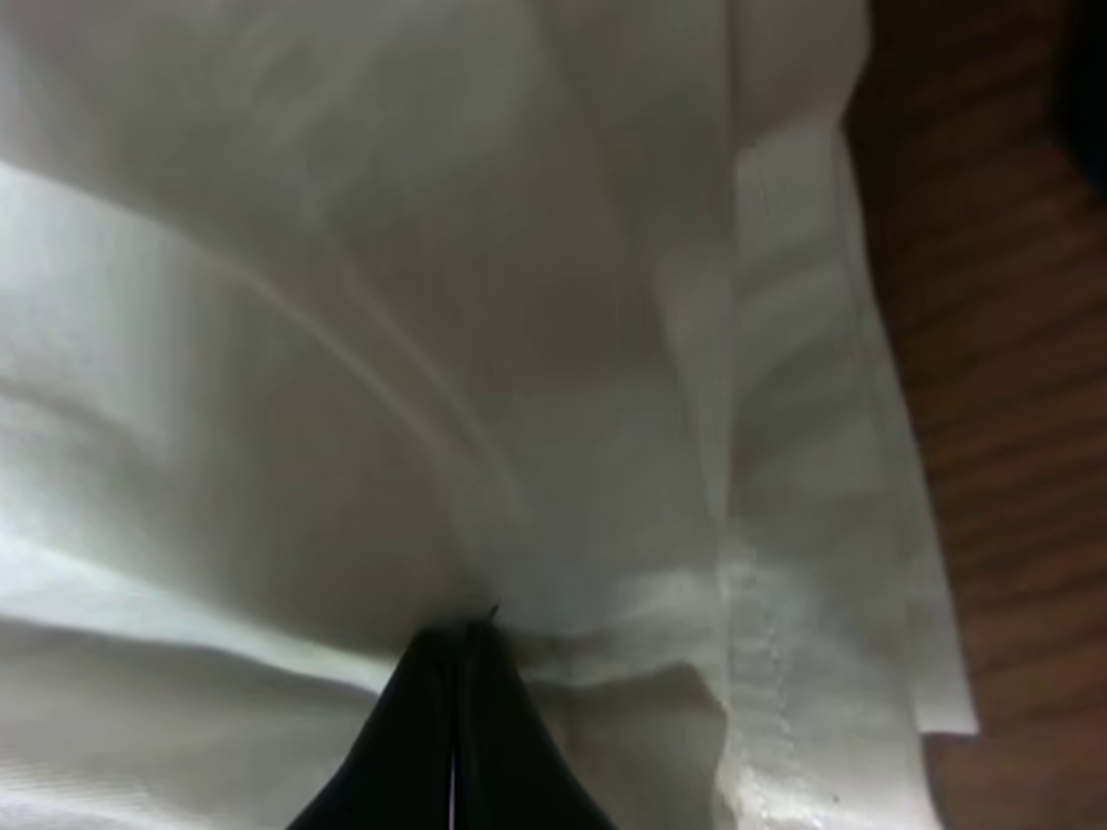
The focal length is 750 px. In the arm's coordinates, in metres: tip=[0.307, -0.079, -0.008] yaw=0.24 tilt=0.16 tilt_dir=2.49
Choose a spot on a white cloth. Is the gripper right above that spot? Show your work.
White cloth: at (300, 321)
Going straight down, the gripper lands at: (456, 663)
Gap right in the image ≈ -0.019 m
Gap up in the image ≈ 0.046 m
Image right, in the arm's axes = (cos(yaw), sin(yaw)) = (cos(0.24), sin(0.24)) = (0.971, 0.238)
Image up, in the arm's axes = (-sin(yaw), cos(yaw)) = (-0.238, 0.971)
Move = gap right × image right + gap up × image up = -0.019 × (0.971, 0.238) + 0.046 × (-0.238, 0.971) = (-0.029, 0.040) m
Target = tip + move = (0.307, -0.079) + (-0.029, 0.040) = (0.278, -0.039) m
Distance to move = √((-0.029)² + 0.040²) = 0.049 m
Lined up (within 0.02 m)? 0.049 ≥ 0.02, so no
